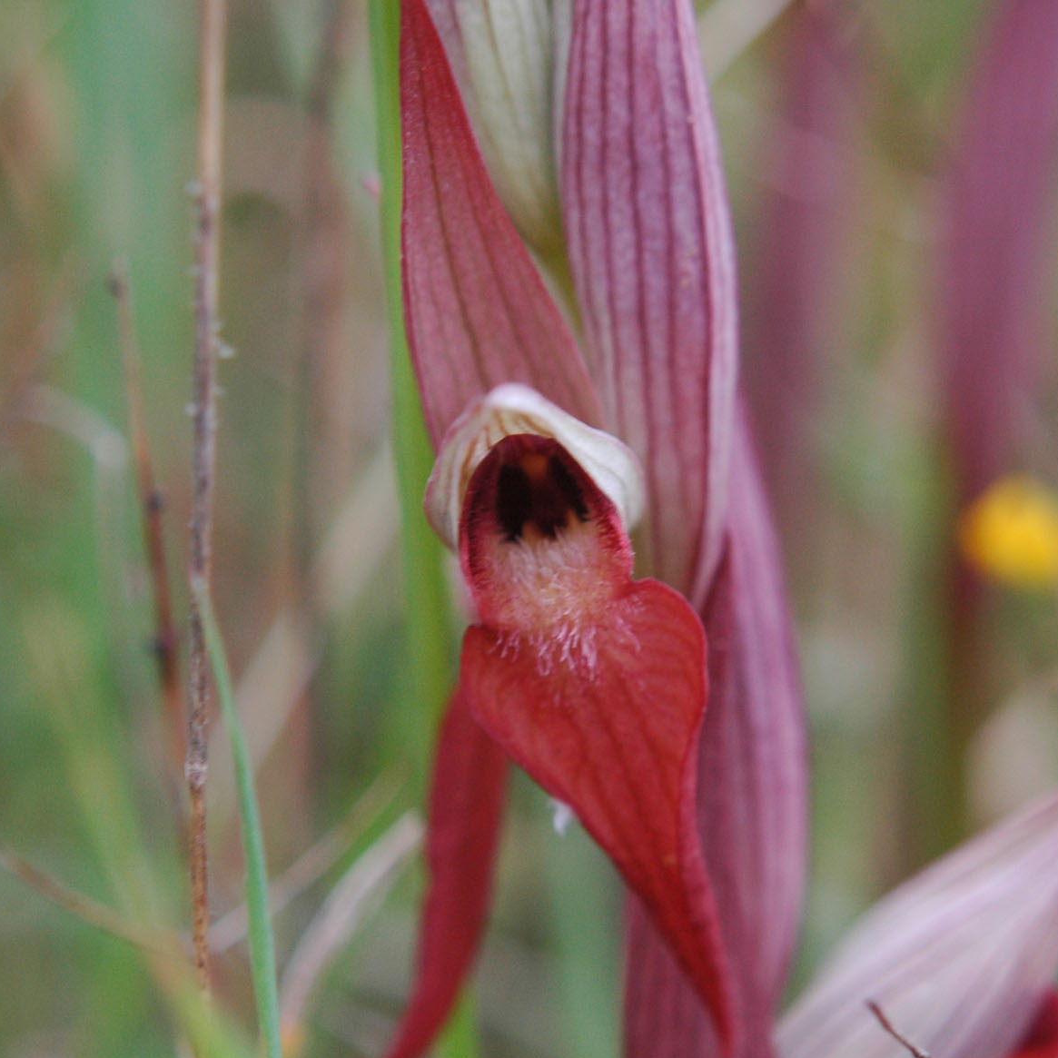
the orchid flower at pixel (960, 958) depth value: 106 mm
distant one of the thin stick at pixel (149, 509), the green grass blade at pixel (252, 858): The thin stick
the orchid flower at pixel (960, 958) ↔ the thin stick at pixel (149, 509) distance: 48 mm
